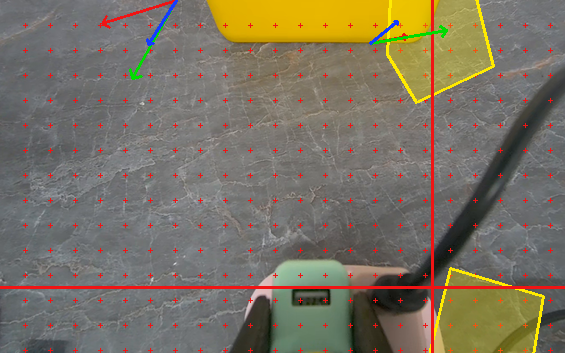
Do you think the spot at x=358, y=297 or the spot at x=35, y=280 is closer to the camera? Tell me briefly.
Closer: the spot at x=358, y=297
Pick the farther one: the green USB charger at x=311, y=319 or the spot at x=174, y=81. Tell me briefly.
Farther: the spot at x=174, y=81
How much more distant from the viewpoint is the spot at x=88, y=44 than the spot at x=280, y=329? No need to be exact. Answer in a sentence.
The gap is 23 cm.
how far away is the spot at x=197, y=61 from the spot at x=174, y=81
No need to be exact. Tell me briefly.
Roughly 3 cm in a straight line.
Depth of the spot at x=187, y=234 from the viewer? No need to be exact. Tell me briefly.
Somewhere near 21 cm.
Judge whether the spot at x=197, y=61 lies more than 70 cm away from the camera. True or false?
False.
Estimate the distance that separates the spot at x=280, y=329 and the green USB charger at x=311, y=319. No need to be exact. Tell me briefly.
Close to 1 cm.
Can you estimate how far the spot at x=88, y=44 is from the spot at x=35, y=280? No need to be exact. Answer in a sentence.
I get 23 cm.
